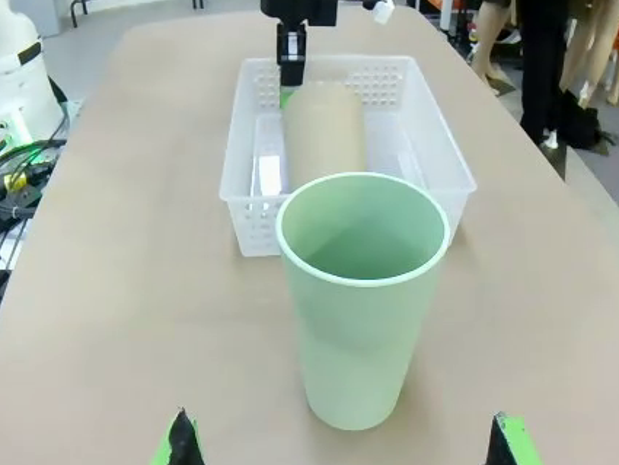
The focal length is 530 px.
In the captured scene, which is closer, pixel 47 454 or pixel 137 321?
pixel 47 454

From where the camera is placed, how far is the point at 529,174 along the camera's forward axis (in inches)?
21.97

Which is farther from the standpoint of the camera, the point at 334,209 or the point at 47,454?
the point at 47,454

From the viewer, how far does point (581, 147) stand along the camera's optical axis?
215.3cm

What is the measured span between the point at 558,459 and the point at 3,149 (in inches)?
37.45

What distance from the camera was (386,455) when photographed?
1.077 ft

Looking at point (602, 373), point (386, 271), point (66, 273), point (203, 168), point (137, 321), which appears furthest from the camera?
point (203, 168)

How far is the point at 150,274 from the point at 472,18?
112.95 inches

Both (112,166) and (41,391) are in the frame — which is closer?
(41,391)

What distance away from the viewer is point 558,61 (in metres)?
1.90

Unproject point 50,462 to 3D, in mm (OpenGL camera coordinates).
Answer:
(-189, -161, -323)

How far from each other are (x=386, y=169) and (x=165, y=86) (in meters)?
0.37

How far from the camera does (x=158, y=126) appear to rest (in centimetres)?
65.1

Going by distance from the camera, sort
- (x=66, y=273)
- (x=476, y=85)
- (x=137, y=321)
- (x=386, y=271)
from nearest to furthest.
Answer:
1. (x=386, y=271)
2. (x=137, y=321)
3. (x=66, y=273)
4. (x=476, y=85)

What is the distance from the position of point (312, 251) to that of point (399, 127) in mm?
369

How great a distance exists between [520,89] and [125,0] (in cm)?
296.7

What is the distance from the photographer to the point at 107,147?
2.038 ft

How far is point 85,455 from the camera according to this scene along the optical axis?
329 millimetres

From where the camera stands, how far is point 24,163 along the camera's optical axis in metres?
0.82

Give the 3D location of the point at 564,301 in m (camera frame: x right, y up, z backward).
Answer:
(0.221, -0.058, -0.420)

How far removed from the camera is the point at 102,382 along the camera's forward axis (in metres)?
0.38

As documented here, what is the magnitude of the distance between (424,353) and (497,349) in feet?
0.19

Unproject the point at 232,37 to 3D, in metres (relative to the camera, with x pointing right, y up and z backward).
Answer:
(-0.137, 0.340, -0.874)
